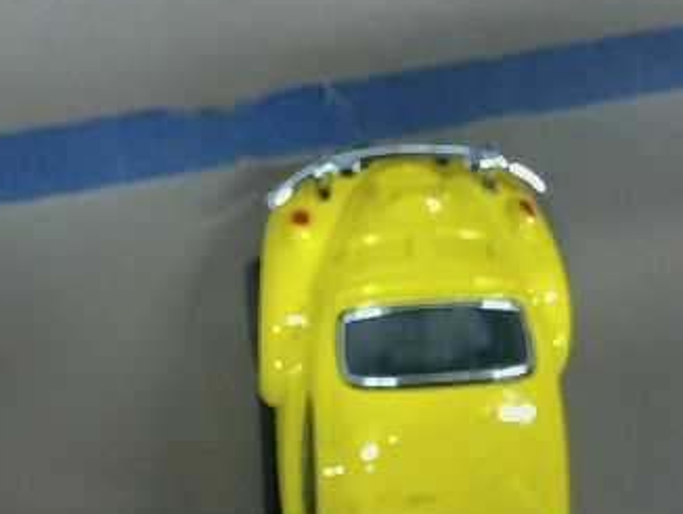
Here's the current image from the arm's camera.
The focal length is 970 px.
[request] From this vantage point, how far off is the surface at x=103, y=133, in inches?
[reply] 5.8 inches
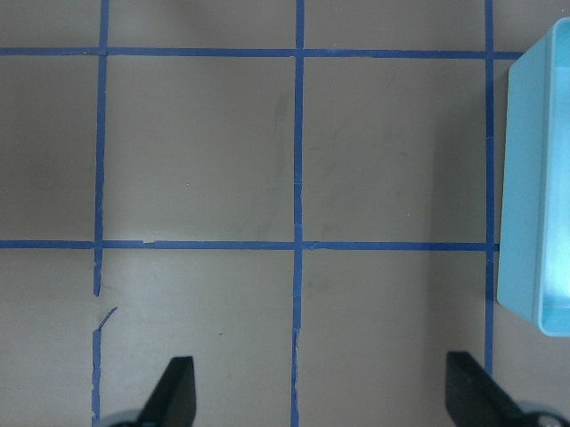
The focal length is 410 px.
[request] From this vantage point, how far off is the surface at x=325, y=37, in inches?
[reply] 20.3 inches
